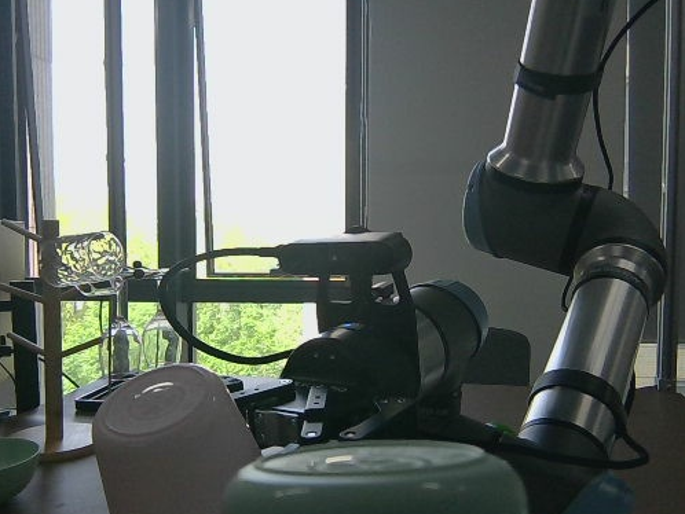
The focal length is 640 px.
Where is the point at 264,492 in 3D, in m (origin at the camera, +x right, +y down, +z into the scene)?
(-0.011, 0.033, 0.087)

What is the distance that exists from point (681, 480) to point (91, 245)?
85.9 centimetres

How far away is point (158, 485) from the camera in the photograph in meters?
0.280

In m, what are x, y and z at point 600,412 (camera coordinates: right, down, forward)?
(0.222, 0.134, 0.552)

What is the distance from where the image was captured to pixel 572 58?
2.189 feet

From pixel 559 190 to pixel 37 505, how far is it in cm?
71.3

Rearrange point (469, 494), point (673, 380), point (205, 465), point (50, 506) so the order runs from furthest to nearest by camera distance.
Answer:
point (673, 380) > point (50, 506) > point (205, 465) > point (469, 494)

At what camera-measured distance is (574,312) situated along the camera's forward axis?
0.661 m

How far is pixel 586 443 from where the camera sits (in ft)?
1.717

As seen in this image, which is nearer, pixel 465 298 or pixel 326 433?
pixel 326 433

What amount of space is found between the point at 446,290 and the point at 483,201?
28.5cm

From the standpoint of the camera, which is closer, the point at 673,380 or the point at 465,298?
the point at 465,298

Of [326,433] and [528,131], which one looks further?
[528,131]

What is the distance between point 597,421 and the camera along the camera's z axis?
54.3 cm

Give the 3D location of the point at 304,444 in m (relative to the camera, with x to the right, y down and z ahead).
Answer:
(-0.020, 0.100, 0.338)

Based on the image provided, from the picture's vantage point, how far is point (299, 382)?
413mm

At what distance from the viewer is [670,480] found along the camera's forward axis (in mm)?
820

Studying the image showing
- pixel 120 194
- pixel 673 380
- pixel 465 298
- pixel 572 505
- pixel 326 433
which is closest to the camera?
pixel 326 433

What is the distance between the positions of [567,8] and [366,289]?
39.8 centimetres

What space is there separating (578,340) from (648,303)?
0.118m

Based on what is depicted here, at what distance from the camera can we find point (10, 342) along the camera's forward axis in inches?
48.53

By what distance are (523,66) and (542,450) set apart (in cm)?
41.5

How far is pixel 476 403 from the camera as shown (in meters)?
1.190
